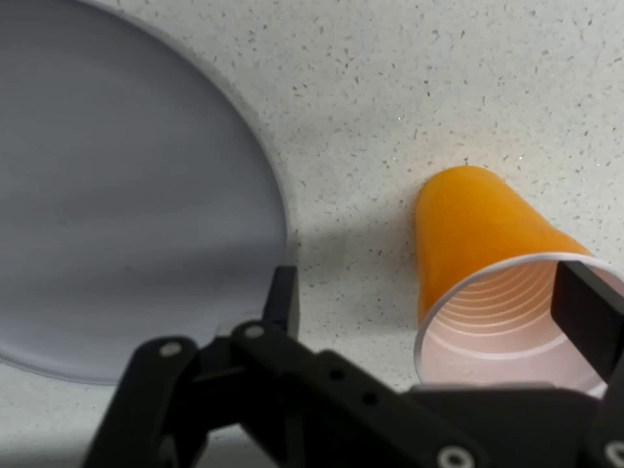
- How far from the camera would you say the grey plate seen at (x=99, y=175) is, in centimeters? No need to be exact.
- 29 centimeters or so.
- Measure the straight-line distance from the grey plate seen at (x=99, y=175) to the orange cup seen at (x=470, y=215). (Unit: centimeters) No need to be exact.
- Roughly 21 centimeters in a straight line.
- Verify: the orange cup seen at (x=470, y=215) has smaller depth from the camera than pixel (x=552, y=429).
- No.
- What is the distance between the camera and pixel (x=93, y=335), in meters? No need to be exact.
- Approximately 0.35 meters.
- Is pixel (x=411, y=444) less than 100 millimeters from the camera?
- Yes.
